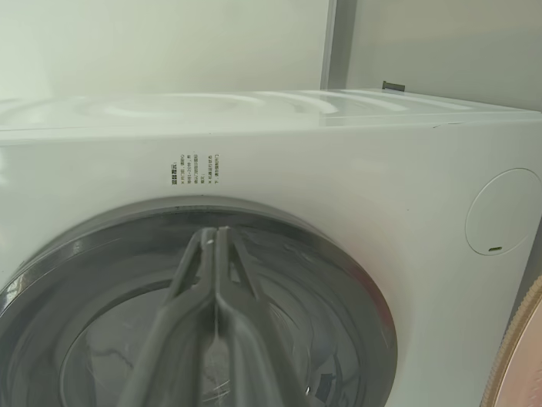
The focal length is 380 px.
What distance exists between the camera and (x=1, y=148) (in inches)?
12.78

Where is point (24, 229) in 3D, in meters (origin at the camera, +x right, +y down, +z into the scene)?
(-0.240, 0.024, 0.348)

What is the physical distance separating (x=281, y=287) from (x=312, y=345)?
9.2 cm

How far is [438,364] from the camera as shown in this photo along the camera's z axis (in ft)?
1.72

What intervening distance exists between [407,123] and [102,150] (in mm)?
306

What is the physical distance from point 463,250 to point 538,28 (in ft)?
0.99

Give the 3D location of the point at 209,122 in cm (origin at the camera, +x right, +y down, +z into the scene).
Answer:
(-6.5, -8.4, 39.9)

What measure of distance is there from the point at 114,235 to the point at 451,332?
17.22 inches

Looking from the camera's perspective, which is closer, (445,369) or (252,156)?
(252,156)

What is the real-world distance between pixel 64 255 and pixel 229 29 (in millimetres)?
731

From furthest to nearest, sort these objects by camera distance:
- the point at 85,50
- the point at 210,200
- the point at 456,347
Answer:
the point at 85,50 → the point at 456,347 → the point at 210,200

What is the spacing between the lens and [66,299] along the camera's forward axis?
0.36m

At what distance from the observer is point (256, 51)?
0.94 m

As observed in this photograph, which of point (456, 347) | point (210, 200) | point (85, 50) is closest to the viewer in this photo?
point (210, 200)

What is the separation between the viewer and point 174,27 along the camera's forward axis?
87.4cm

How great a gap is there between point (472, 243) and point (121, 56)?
79.9 cm

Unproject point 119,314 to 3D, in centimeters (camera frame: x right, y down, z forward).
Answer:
(-16.7, 12.3, 40.1)

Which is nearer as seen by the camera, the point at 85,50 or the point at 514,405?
the point at 514,405

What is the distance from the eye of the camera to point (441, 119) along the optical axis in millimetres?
439

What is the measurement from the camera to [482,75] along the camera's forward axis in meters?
0.62

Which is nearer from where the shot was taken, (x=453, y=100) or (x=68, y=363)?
(x=68, y=363)

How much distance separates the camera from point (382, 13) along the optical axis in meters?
0.88

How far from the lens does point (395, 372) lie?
1.532ft
